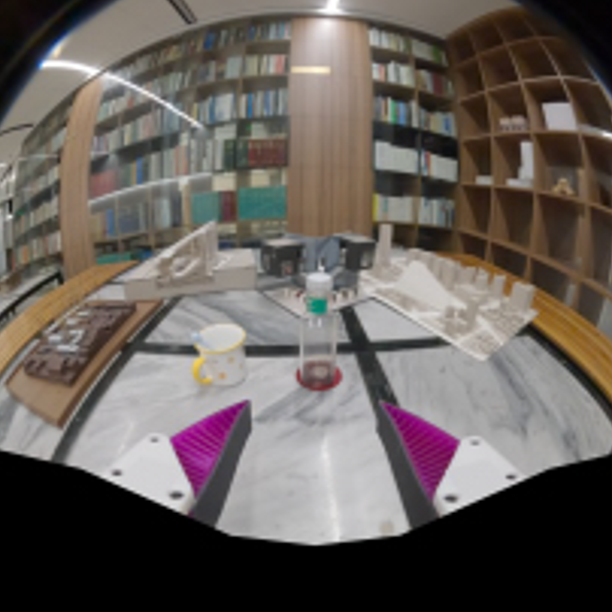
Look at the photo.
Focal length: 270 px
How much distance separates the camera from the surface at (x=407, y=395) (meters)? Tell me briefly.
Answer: Maybe 0.45 metres.
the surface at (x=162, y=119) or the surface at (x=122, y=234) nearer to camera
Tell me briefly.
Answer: Looks like the surface at (x=162, y=119).
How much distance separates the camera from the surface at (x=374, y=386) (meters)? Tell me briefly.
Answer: It's roughly 0.48 metres from the lens.
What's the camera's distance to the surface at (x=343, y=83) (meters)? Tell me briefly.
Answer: The camera is 1.74 metres from the surface at (x=343, y=83).
